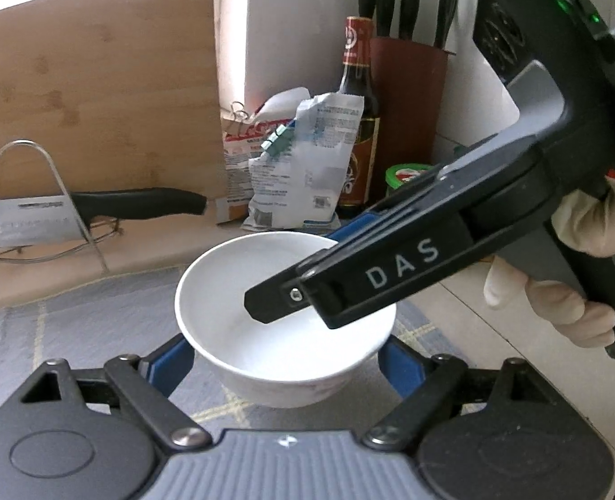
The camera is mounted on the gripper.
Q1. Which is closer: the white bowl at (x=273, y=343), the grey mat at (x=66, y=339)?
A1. the white bowl

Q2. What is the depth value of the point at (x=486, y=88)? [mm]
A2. 360mm

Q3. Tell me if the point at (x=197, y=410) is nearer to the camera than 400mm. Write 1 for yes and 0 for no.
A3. 1

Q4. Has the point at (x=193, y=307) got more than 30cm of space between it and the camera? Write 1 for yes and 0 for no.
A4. 0

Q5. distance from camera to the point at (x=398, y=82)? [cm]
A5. 36.9cm

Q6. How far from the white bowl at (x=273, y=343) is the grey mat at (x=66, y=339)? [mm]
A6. 185mm

